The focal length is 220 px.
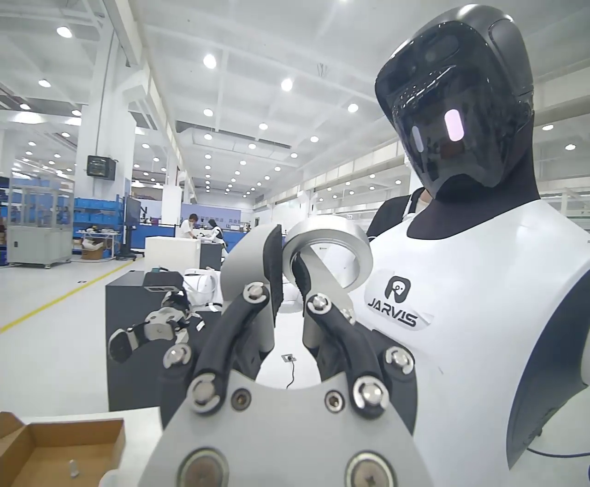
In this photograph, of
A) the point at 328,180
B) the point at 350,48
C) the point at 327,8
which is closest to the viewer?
the point at 327,8

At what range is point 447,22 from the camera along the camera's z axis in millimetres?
208

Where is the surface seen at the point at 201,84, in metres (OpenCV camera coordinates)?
(-2.239, -4.185, 5.501)

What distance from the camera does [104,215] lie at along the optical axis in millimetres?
5698

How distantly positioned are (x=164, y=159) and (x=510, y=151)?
9.10 meters

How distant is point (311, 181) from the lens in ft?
27.21

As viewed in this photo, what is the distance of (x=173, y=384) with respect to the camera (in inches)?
2.56

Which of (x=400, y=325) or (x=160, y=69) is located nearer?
(x=400, y=325)

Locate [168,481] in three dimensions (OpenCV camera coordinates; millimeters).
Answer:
(-26, 51, 44)

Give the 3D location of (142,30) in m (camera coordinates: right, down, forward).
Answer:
(-3.037, -4.499, 4.166)

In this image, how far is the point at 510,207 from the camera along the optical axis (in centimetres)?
26.0

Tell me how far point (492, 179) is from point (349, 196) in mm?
8243

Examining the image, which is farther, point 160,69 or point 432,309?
point 160,69

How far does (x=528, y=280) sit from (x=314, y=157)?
8.57m

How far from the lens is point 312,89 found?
5.27m

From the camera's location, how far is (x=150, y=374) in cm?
111.8

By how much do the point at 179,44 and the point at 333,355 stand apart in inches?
262.11

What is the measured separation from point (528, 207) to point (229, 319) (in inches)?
13.95

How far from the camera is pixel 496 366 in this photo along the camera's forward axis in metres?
0.18

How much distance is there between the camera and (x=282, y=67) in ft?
15.40

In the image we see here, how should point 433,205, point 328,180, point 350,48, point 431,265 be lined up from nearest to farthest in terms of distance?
point 431,265 → point 433,205 → point 350,48 → point 328,180

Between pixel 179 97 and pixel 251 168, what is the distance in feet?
10.04

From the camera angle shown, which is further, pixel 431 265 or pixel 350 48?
pixel 350 48
